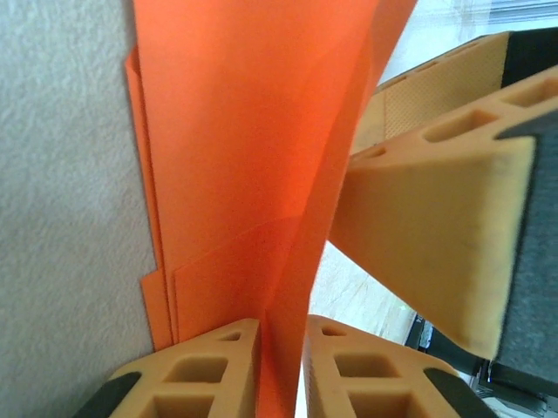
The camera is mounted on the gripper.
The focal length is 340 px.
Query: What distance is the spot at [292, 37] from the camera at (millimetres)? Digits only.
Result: 83
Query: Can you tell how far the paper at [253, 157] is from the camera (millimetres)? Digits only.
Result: 86
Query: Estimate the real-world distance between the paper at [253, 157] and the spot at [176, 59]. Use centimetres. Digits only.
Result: 3.0
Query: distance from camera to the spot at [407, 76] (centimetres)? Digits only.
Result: 11.7
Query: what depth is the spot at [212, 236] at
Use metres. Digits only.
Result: 0.080
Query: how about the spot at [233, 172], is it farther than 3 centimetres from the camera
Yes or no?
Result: yes
